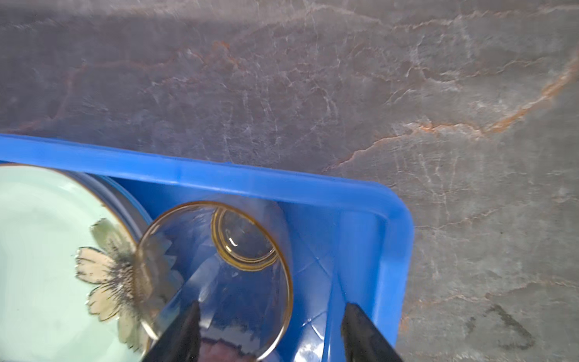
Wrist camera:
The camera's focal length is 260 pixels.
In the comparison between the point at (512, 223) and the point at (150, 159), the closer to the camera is the point at (150, 159).
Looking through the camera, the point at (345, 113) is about 20.7 centimetres away.
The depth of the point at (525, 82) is 19.8 centimetres.
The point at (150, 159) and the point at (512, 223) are 25.3 centimetres apart.
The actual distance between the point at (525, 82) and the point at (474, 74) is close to 3.5 centimetres.
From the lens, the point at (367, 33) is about 19.9 centimetres away.
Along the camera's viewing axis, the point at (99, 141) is 22.3 centimetres out.
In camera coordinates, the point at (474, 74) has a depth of 19.9 centimetres.
